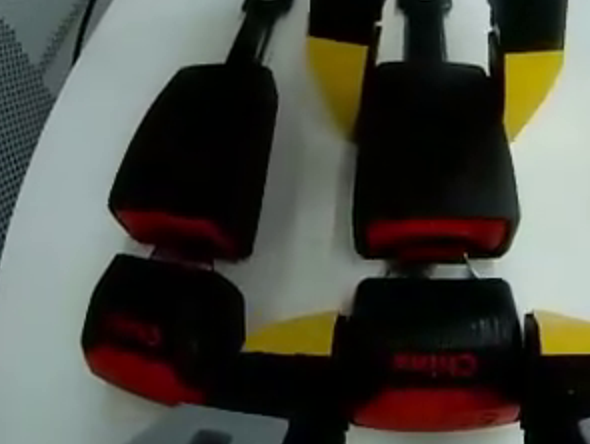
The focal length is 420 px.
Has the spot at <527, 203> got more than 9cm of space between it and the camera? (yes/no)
Yes.
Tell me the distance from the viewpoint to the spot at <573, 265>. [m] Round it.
0.13m or so.
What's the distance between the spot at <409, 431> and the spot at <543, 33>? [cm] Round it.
Estimated: 13cm.
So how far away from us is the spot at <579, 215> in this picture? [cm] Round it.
Approximately 14cm.
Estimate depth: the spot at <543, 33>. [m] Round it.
The camera is 0.10m from the spot at <543, 33>.
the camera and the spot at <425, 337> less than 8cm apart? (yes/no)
No.
